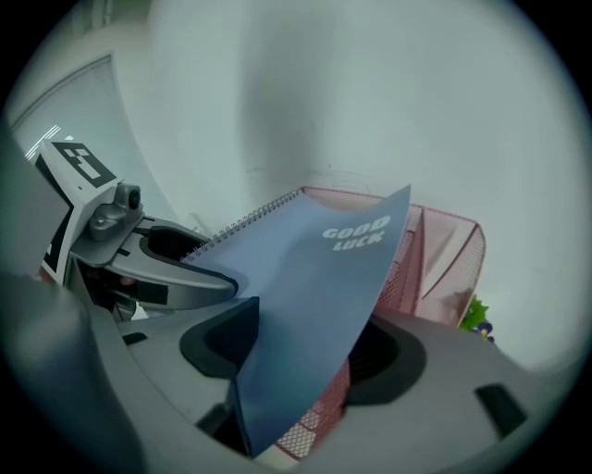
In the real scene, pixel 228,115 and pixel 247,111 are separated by 9.8 centimetres, point to point.
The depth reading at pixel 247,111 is 28.8 centimetres.
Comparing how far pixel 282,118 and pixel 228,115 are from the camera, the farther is pixel 228,115.
